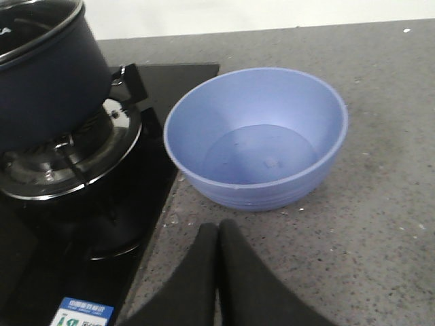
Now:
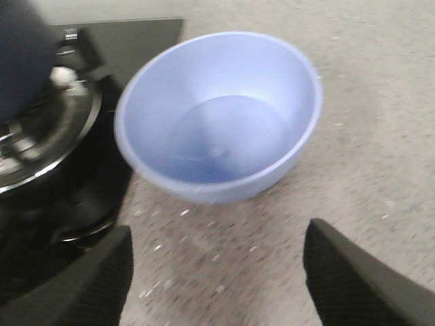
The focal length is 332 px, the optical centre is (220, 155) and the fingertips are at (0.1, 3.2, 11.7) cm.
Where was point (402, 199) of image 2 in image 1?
[431, 221]
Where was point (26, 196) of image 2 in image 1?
[71, 204]
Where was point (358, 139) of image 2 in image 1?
[384, 167]
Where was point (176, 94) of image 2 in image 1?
[213, 119]
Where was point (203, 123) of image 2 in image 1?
[236, 145]
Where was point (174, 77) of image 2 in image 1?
[212, 103]
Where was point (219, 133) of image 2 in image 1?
[251, 152]
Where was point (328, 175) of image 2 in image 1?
[357, 197]
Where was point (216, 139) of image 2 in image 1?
[248, 157]
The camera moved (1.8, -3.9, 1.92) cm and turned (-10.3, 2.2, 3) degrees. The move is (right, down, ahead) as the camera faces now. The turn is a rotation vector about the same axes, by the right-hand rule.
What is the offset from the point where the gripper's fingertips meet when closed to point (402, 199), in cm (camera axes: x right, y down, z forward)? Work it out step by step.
Same point in image 1: (431, 221)
Lens distortion: small
Corrected for the turn = (431, 221) rotated by (10.3, -2.2, -3) degrees = (412, 149)
Shift in y = 149 - 199 = -50 px
Pixels from centre = 149 - 155 = -6 px
Depth = (focal length × move down - pixels from centre × move ahead) / shift = (332 × (-3.9) - (-6) × 1.92) / (-50) = (-1294.8 - (-11.52)) / (-50) = -1283.28 / (-50) = 25.7 cm
Right of the camera ≈ 14.0 cm
Down from the camera ≈ 3.3 cm
From the fingertips = (right, down, depth) - fingertips = (14.0, 3.3, 25.7) - (0.1, 3.2, 11.7) = (13.9, 0.1, 14.0) cm
Between the fingers? no
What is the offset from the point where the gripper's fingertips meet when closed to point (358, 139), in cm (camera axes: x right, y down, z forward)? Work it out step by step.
Same point in image 1: (384, 167)
Lens distortion: small
Corrected for the turn = (384, 167) rotated by (10.3, -2.2, -3) degrees = (369, 99)
Shift in y = 99 - 139 = -40 px
Pixels from centre = 99 - 155 = -56 px
Depth = (focal length × move down - pixels from centre × move ahead) / shift = (332 × (-3.9) - (-56) × 1.92) / (-40) = (-1294.8 - (-107.52)) / (-40) = -1187.28 / (-40) = 29.7 cm
Right of the camera = (x - centre x) × depth / focal length = (358 - 220) × 29.7 / 332 = 12.3 cm
Down from the camera = (y - centre y) × depth / focal length = (139 - 155) × 29.7 / 332 = -1.4 cm
From the fingertips = (right, down, depth) - fingertips = (12.3, -1.4, 29.7) - (0.1, 3.2, 11.7) = (12.2, -4.6, 18.0) cm
Between the fingers? no
